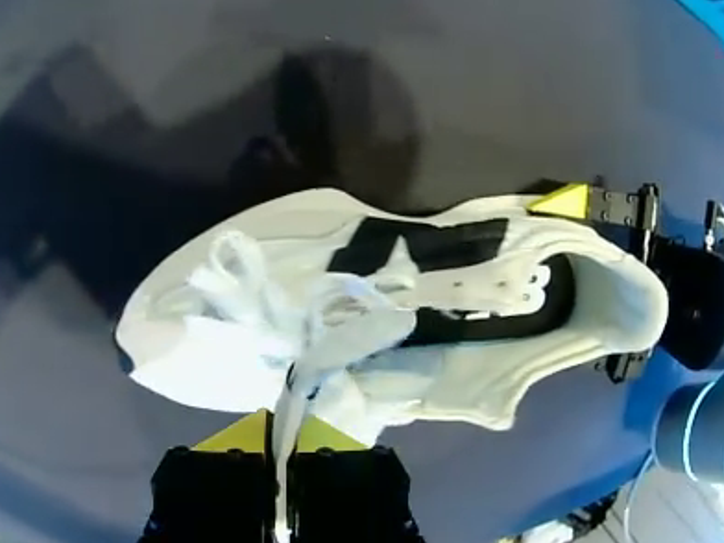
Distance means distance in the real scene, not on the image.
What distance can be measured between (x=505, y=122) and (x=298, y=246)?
6.43 inches

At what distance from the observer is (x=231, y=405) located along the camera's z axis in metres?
0.179

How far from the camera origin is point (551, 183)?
0.255 meters

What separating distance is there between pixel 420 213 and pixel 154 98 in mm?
172

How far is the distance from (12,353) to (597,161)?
472 mm

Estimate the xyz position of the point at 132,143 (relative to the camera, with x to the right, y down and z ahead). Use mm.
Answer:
(-128, -74, 185)

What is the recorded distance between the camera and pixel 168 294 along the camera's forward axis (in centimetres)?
16.3

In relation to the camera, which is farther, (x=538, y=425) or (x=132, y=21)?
(x=538, y=425)

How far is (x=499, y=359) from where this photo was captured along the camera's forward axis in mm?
202

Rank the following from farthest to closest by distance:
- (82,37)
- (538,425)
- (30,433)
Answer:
(538,425) → (30,433) → (82,37)

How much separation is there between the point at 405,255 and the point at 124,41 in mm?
197

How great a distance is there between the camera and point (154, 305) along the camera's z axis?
164 millimetres

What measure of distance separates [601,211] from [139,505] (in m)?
0.418

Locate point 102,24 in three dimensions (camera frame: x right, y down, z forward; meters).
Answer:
(-0.145, -0.148, 0.158)

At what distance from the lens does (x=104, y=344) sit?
0.213 meters

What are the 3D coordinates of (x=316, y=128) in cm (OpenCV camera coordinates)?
(-2.3, -8.0, 20.9)

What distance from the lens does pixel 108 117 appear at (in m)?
0.176

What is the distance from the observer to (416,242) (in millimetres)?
176

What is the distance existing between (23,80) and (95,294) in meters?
0.152

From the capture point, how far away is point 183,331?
0.528 feet

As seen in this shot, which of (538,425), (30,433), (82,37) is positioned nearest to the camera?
(82,37)

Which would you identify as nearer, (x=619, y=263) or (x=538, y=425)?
(x=619, y=263)
